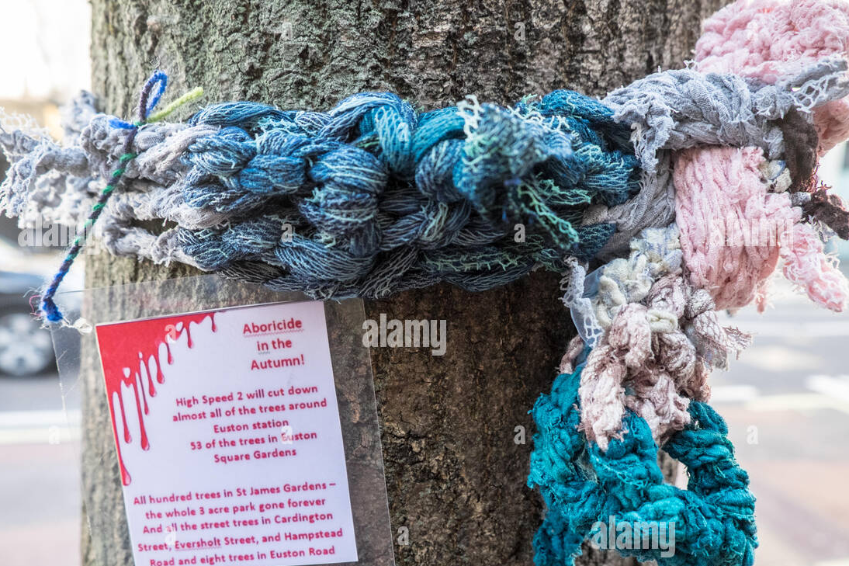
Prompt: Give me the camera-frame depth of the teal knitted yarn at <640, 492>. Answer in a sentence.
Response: The distance between the lens and the teal knitted yarn at <640, 492> is 45.0cm.

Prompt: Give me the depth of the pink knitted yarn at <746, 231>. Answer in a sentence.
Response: The distance between the lens and the pink knitted yarn at <746, 231> is 46.2cm.

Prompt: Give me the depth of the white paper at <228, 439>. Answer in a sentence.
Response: The distance between the lens and the white paper at <228, 439> is 52.3cm.

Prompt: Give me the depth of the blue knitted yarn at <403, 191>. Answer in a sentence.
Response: The distance between the lens and the blue knitted yarn at <403, 191> is 44.8cm.

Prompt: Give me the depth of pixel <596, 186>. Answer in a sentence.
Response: The distance between the lens and pixel <596, 186> is 46.1cm.

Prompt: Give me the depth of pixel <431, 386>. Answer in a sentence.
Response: The distance between the lens and pixel <431, 386> is 51.4cm.

